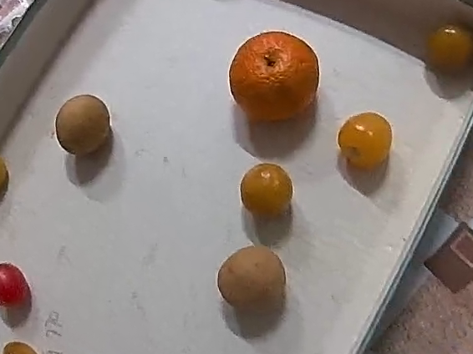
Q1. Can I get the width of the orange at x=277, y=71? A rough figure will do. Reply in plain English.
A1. The orange at x=277, y=71: about 4 centimetres.

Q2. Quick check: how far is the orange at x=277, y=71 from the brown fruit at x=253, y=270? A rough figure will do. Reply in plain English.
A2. About 8 centimetres.

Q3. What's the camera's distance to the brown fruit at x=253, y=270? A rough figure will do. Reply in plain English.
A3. It's roughly 19 centimetres from the lens.

